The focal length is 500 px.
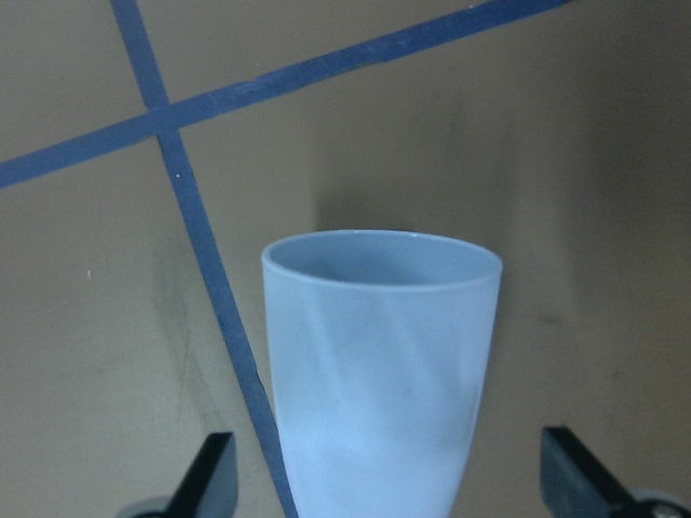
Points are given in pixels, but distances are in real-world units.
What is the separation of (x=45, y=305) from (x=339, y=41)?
167mm

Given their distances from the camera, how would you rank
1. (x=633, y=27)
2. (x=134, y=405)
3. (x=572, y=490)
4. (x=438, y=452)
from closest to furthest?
1. (x=572, y=490)
2. (x=438, y=452)
3. (x=633, y=27)
4. (x=134, y=405)

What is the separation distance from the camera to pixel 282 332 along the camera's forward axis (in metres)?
0.160

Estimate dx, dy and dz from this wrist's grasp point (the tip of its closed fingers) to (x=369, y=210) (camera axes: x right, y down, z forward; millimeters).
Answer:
(-3, -78, 46)

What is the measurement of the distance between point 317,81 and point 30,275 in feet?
0.484

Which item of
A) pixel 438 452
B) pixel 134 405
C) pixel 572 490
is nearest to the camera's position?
pixel 572 490

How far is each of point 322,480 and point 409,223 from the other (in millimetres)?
103

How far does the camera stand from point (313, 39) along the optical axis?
7.76 inches

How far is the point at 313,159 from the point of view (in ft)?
0.668

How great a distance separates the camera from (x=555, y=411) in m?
0.216

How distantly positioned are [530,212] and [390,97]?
0.240 ft

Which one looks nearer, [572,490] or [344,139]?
[572,490]

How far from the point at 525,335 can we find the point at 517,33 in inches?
4.77

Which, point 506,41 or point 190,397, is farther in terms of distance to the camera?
point 190,397

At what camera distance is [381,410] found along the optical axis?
15.0cm

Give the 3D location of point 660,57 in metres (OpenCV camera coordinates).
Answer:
(0.122, -0.079, 0.194)

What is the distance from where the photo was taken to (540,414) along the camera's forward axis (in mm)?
217

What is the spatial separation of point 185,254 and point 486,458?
15.8 cm

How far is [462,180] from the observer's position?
0.667 ft

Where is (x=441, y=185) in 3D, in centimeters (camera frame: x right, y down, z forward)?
(3.8, -3.1, 20.4)

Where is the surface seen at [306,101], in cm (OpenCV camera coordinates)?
(-1.6, -6.4, 20.1)

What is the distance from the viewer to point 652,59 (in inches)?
7.64

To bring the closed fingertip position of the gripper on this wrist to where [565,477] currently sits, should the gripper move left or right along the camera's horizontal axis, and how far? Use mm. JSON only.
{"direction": "right", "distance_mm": 44}

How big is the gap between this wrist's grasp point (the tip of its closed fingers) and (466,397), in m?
0.030

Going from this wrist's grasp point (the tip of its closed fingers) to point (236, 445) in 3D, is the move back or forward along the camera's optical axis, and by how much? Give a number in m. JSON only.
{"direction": "forward", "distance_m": 0.063}

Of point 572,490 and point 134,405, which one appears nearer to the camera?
point 572,490

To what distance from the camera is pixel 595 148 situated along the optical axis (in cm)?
20.0
